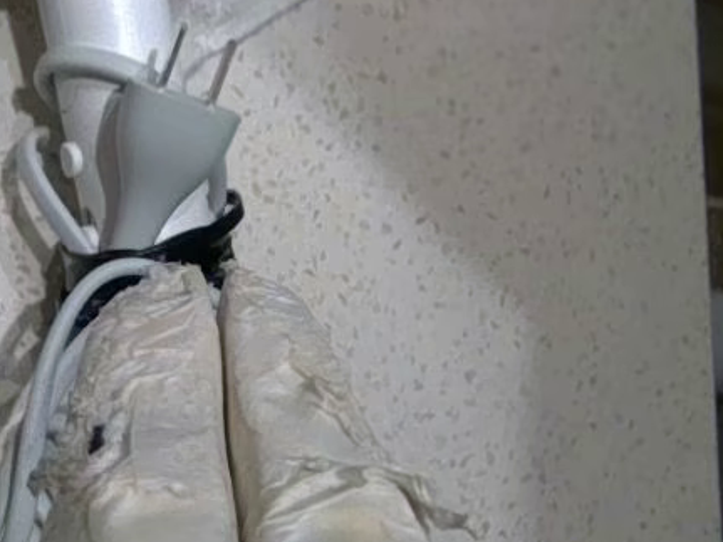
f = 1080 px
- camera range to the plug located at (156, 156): 28 centimetres
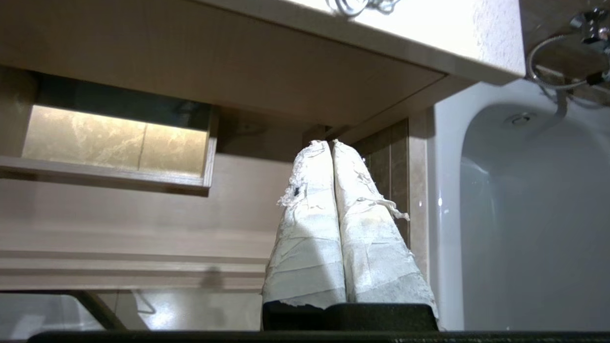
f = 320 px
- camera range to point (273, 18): 35 centimetres
